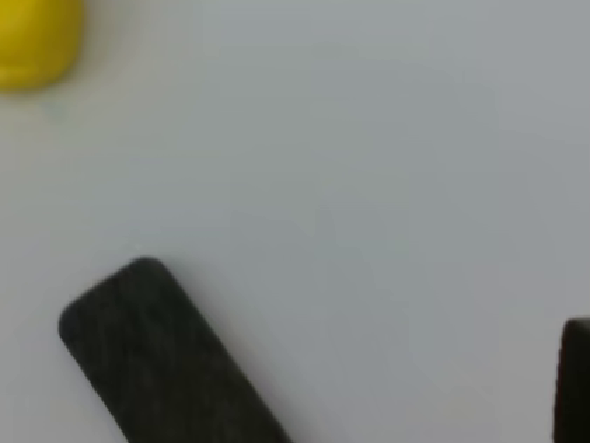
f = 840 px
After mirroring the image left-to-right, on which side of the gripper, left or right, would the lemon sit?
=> right
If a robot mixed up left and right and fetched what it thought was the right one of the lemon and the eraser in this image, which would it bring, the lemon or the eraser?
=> the lemon
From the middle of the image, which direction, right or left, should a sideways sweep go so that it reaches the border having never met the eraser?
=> right
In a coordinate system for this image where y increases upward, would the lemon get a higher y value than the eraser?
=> yes
